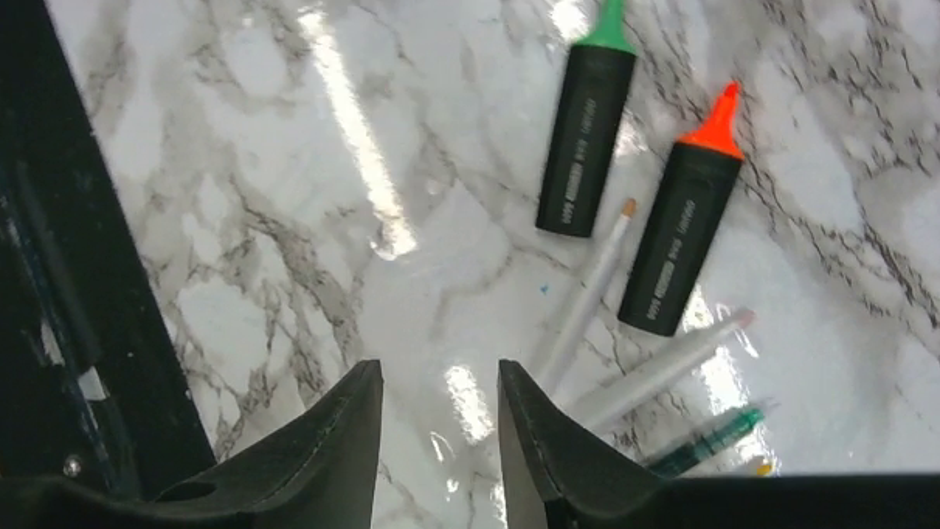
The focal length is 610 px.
Does the direction the gripper faces take it within 0.03 m of the green highlighter near 587,141?
a. No b. Yes
Answer:
a.
left or right of the jaws: the orange highlighter near 680,230
a. right b. left
Answer:
a.
